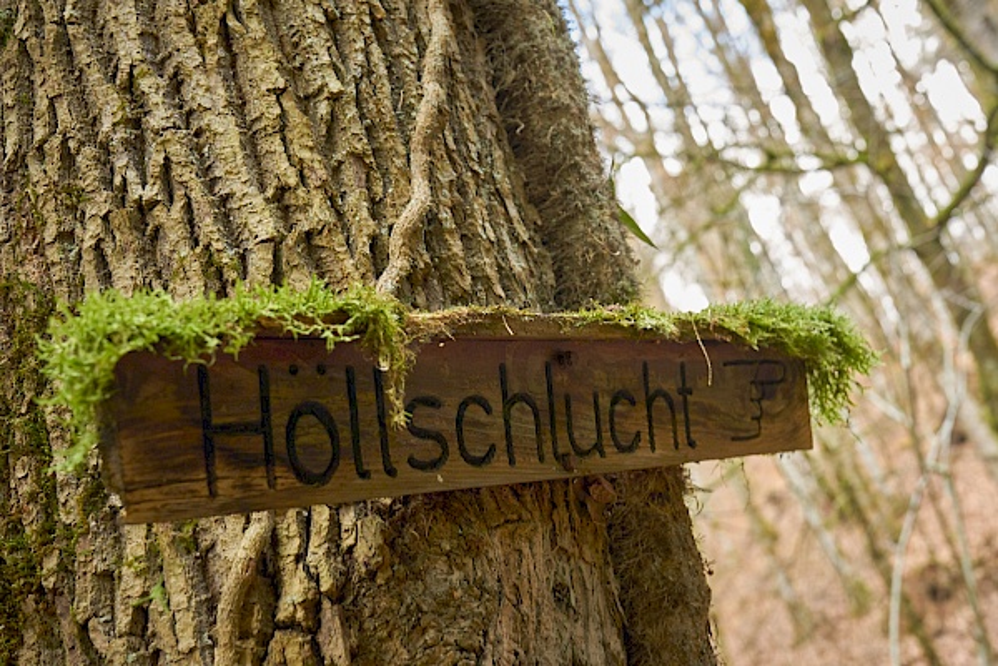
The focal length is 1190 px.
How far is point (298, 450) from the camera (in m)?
0.795
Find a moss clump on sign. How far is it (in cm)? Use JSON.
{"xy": [393, 335], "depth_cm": 81.0}
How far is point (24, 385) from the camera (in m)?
0.957
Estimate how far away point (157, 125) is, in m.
0.946
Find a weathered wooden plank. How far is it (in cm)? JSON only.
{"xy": [451, 423], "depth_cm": 85.8}
